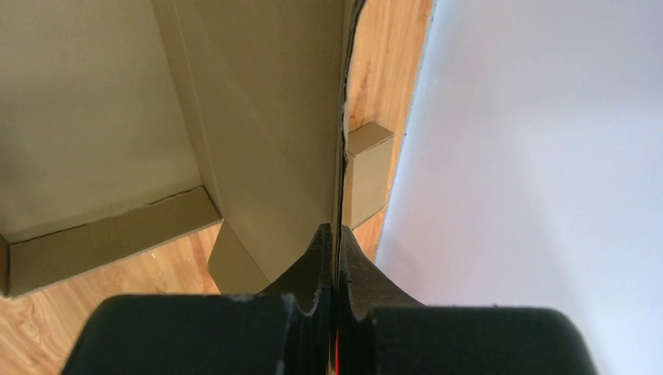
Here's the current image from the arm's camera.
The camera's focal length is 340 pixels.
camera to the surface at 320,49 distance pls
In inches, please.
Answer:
4 inches
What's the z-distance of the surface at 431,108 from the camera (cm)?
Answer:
65 centimeters
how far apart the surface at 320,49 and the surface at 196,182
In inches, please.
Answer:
12 inches
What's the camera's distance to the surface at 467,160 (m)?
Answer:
0.63 meters
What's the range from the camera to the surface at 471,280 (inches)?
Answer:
29 inches
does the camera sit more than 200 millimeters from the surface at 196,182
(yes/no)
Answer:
yes
